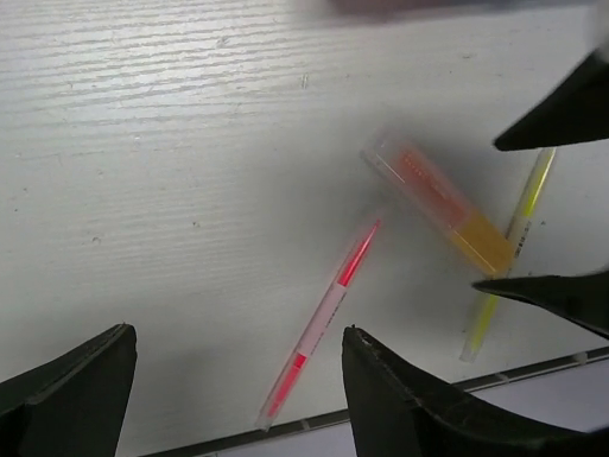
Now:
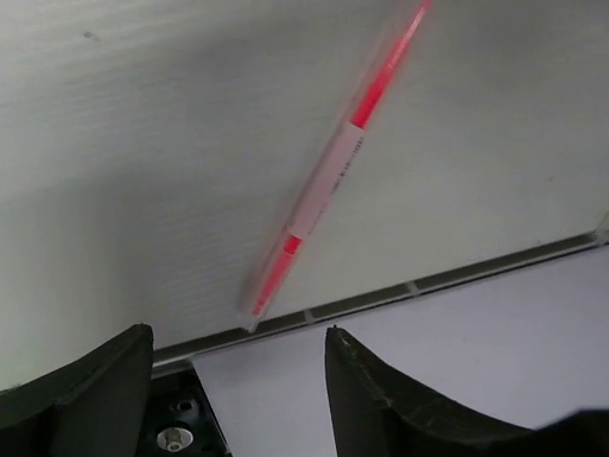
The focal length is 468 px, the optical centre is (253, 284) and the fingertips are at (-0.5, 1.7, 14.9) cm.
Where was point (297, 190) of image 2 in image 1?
[303, 325]
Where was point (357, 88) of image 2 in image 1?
[341, 264]
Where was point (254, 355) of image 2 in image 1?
[265, 455]
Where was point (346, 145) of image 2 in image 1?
[335, 296]
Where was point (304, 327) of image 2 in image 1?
[303, 432]
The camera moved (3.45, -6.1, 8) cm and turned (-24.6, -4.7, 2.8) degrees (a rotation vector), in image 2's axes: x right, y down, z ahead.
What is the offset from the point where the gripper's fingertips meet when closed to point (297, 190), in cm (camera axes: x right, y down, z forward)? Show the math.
Same point in image 1: (303, 325)
Lens distortion: small
Corrected for the turn = (303, 325) rotated by (24.6, 4.7, -2.8) degrees = (344, 113)
Disparity in y = 113 - 190 = -77 px
Pixels from centre = 113 - 284 = -171 px
Depth = (focal length * move down - pixels from centre * move ahead) / disparity = (468 * (-6.1) - (-171) * 8) / (-77) = (-2854.8 - (-1368)) / (-77) = -1486.8 / (-77) = 19.3 cm
Right of the camera = (x - centre x) * depth / focal length = (297 - 253) * 19.3 / 468 = 1.8 cm
Down from the camera = (y - centre y) * depth / focal length = (190 - 284) * 19.3 / 468 = -3.9 cm
Offset = (right, down, depth) - fingertips = (1.8, -3.9, 19.3) - (-0.5, 1.7, 14.9) = (2.3, -5.6, 4.4) cm
Between the fingers? no
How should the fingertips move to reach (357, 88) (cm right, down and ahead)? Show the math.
Same point in image 1: (341, 264)
Lens distortion: small
Corrected for the turn = (341, 264) rotated by (24.6, 4.7, -2.8) degrees = (389, 36)
Disparity in y = 36 - 88 = -52 px
Pixels from centre = 36 - 284 = -248 px
Depth = (focal length * move down - pixels from centre * move ahead) / disparity = (468 * (-6.1) - (-248) * 8) / (-52) = (-2854.8 - (-1984)) / (-52) = -870.8 / (-52) = 16.7 cm
Right of the camera = (x - centre x) * depth / focal length = (357 - 253) * 16.7 / 468 = 3.7 cm
Down from the camera = (y - centre y) * depth / focal length = (88 - 284) * 16.7 / 468 = -7.0 cm
Offset = (right, down, depth) - fingertips = (3.7, -7.0, 16.7) - (-0.5, 1.7, 14.9) = (4.2, -8.7, 1.8) cm
Between the fingers? no
